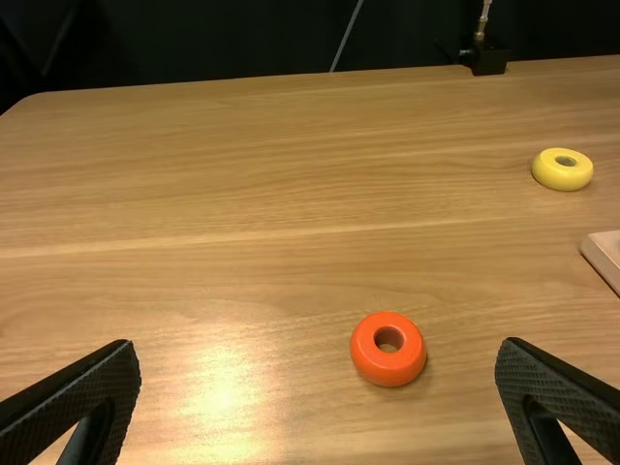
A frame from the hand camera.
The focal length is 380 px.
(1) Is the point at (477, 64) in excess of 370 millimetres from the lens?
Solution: yes
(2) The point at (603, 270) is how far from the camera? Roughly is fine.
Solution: 260 millimetres
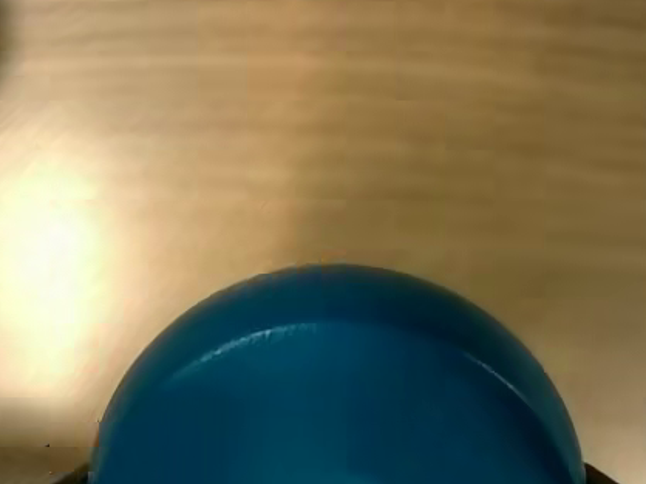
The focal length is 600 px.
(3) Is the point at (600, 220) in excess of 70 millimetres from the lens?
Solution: yes
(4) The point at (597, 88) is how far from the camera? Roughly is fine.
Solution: 137 millimetres
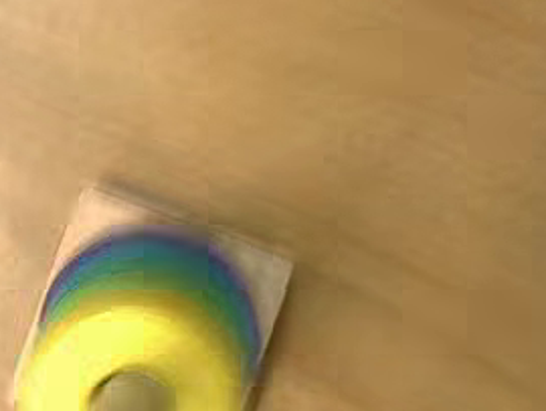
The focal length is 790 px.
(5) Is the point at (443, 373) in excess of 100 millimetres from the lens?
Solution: yes
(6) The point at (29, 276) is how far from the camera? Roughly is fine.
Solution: 301 millimetres
